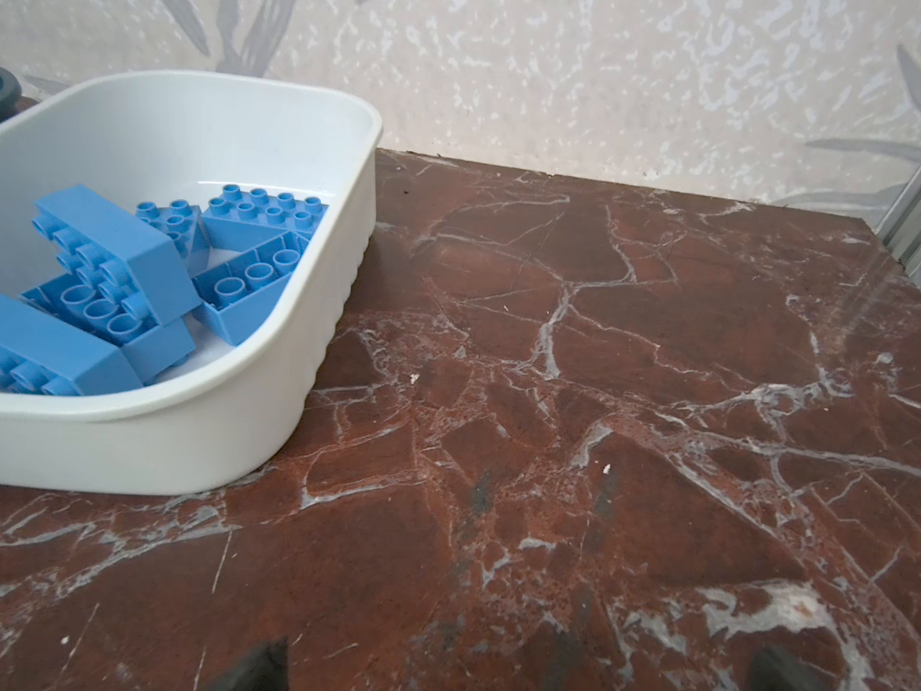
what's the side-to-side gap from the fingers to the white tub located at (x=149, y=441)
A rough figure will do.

left 11 centimeters

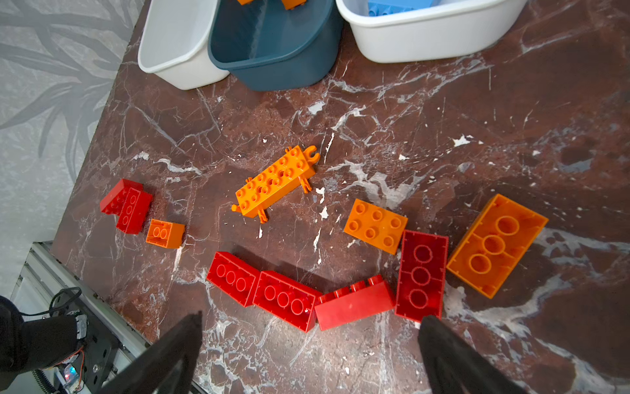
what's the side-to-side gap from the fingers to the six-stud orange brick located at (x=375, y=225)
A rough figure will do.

right 6 centimeters

